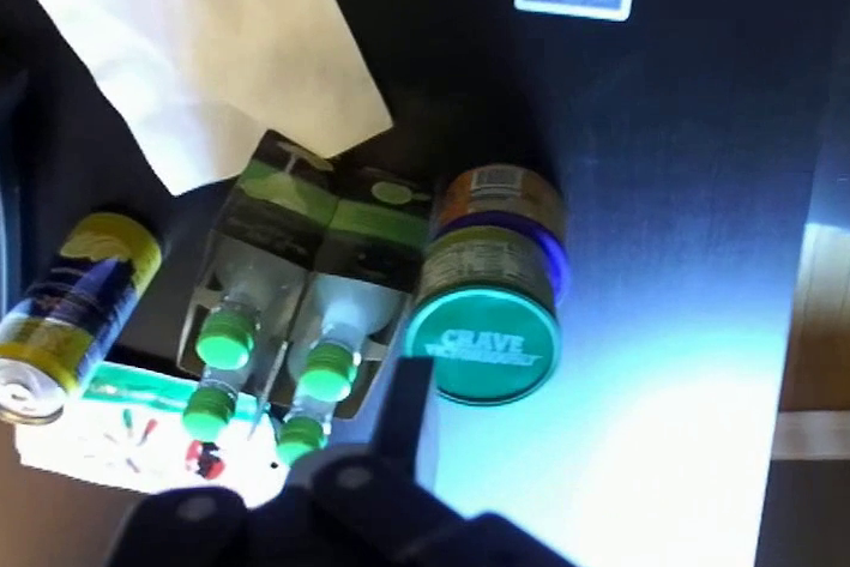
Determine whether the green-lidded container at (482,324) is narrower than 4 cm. nope
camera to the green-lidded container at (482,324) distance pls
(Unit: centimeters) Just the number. 45.8
